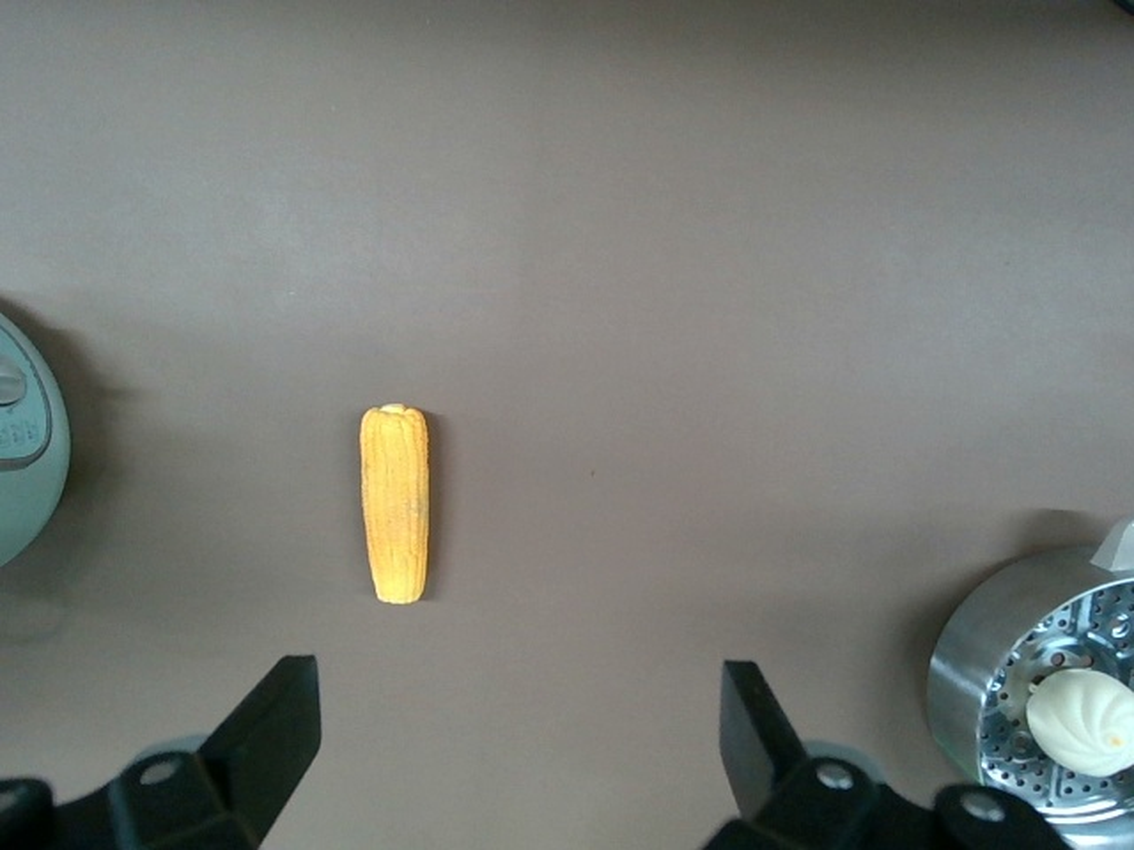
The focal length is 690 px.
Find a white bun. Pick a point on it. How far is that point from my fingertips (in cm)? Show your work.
Where the fingertips would meet: at (526, 677), depth ~ 16.4 cm
White bun: at (1085, 716), depth ~ 51.0 cm
Forward = object depth - fingertip depth = 51.0 - 16.4 = 34.6 cm
Right of the fingertips ~ 39.6 cm
Down from the fingertips ~ 15.7 cm
Straight-line distance = sqrt(forward**2 + right**2 + down**2) = sqrt(34.6**2 + 39.6**2 + 15.7**2) = 54.9 cm
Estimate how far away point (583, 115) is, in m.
0.522
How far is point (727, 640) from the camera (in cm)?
56.5
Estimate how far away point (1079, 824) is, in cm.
54.5
